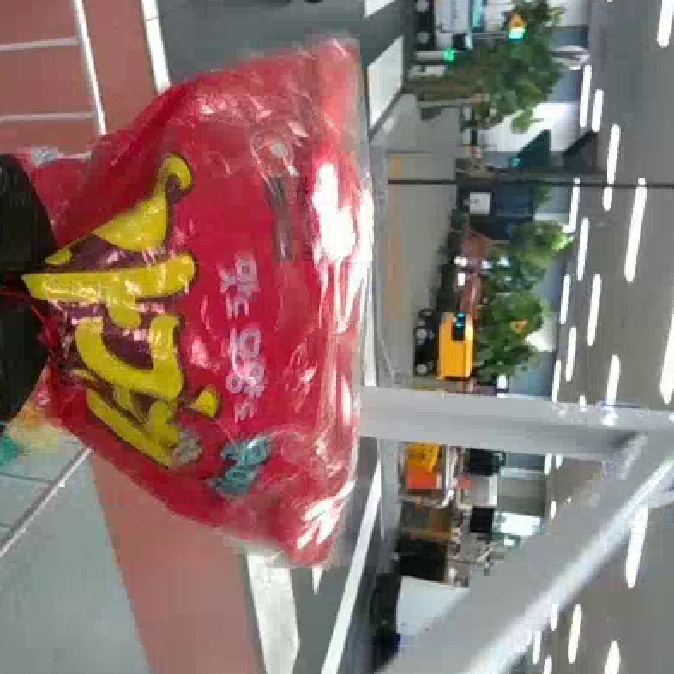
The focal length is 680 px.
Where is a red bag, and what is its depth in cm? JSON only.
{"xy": [203, 295], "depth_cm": 18.1}
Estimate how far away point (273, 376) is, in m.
0.192
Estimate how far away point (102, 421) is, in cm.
18.2
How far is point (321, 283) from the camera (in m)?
0.201
